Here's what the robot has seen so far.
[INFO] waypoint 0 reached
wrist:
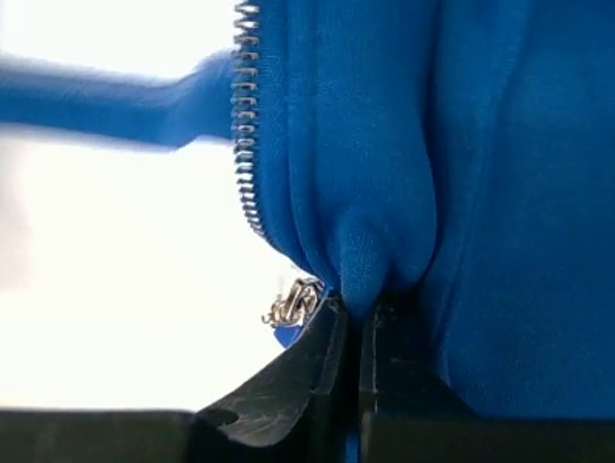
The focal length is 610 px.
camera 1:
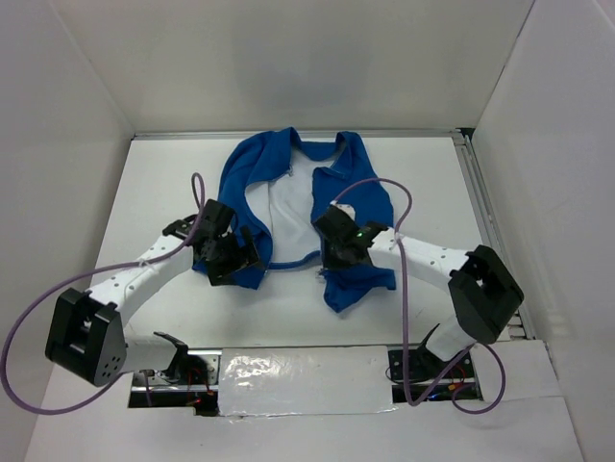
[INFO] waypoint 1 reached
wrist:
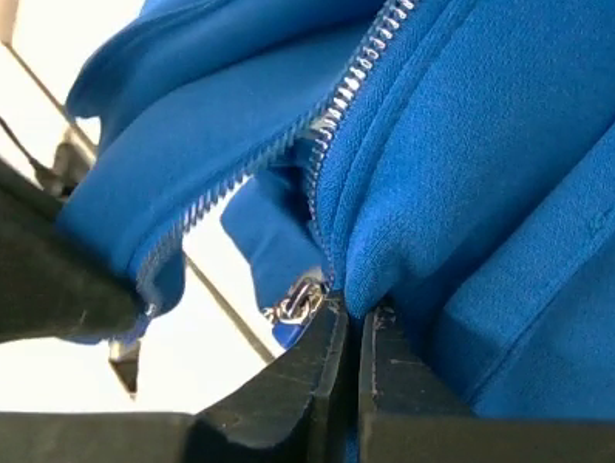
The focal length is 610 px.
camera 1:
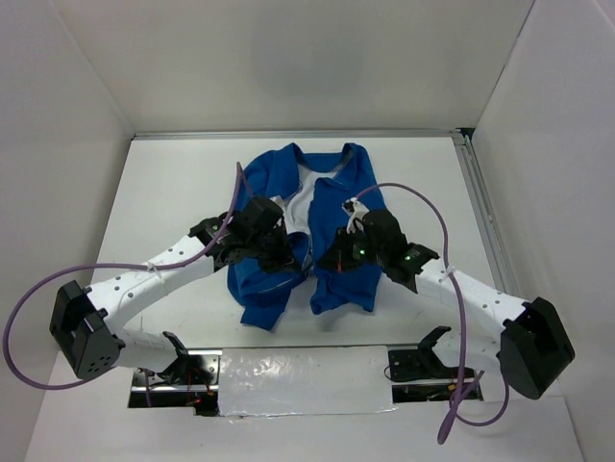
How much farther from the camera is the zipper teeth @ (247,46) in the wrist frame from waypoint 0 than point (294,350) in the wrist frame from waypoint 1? 27 mm
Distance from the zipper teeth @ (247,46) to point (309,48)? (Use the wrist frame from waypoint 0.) 14 mm
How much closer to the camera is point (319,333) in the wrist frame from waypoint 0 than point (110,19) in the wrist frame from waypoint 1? 405 mm
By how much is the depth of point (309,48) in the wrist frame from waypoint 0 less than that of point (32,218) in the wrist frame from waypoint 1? 27 mm
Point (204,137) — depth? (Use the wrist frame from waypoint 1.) 145 mm
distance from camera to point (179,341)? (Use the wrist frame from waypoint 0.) 241 mm
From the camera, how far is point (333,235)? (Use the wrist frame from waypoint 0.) 135 mm
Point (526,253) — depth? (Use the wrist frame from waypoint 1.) 126 mm
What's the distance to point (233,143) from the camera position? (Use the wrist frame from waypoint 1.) 140 mm
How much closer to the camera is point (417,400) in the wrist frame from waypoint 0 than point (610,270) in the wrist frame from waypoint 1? 50 mm
